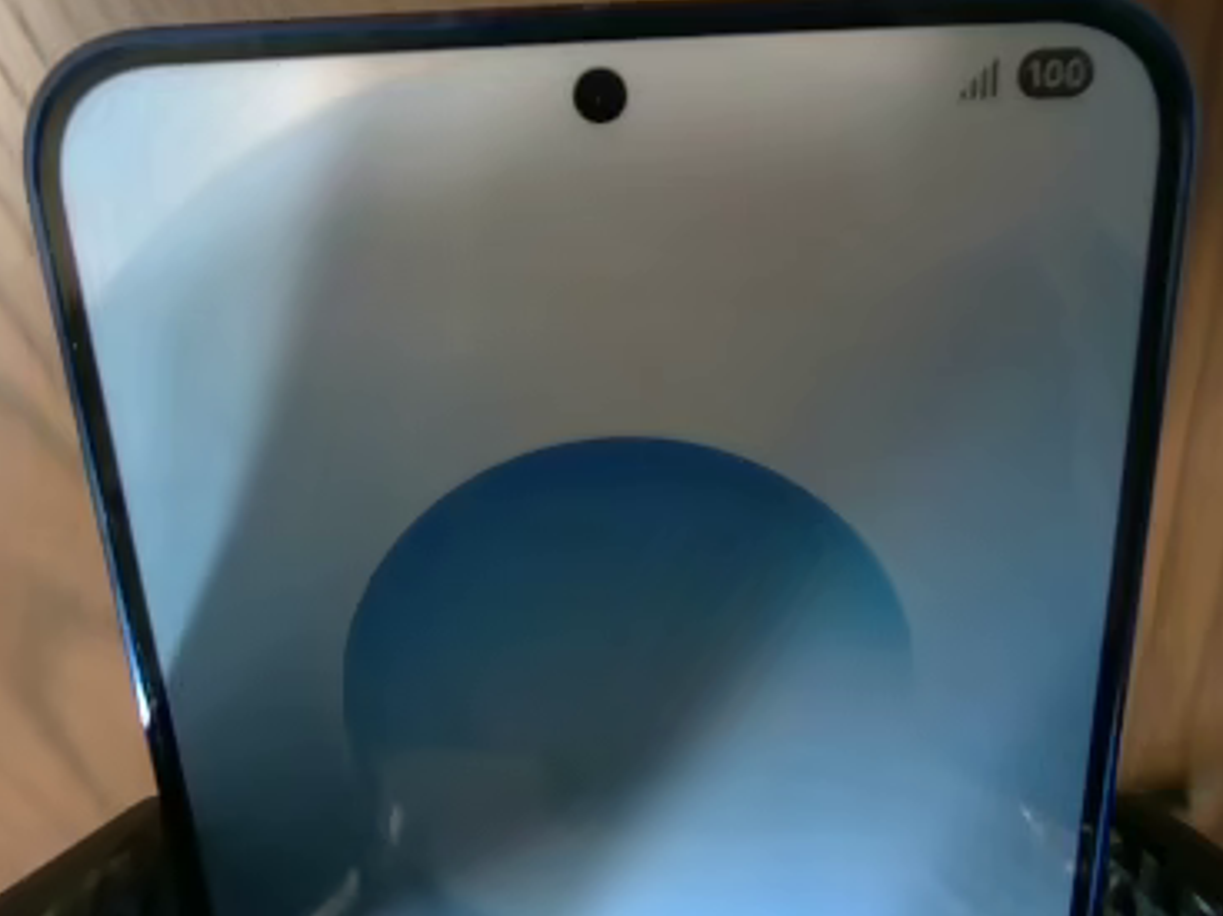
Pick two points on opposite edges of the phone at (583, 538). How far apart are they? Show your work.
Physical size ~ 7.5 cm
Opposite edges: (107, 541), (1140, 535)
Size in the image = sqrt((1140 - 107)**2 + (541 - 535)**2) = 1033 px
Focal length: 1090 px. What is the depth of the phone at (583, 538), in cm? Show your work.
Distance = focal length * physical size / size in the image = 1090 * 7.5 / 1033 = 7.9 cm
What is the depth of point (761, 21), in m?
0.066
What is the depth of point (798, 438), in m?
0.075
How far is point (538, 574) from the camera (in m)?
0.079
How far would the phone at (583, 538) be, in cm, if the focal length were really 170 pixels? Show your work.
Distance = focal length * physical size / size in the image = 170 * 7.5 / 1033 = 1.2 cm
